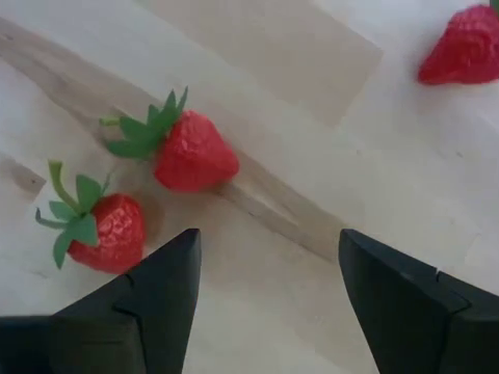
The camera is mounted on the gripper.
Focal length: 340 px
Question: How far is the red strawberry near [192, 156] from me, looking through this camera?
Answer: Around 12.5 centimeters.

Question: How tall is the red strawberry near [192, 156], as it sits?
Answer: Around 2.8 centimeters.

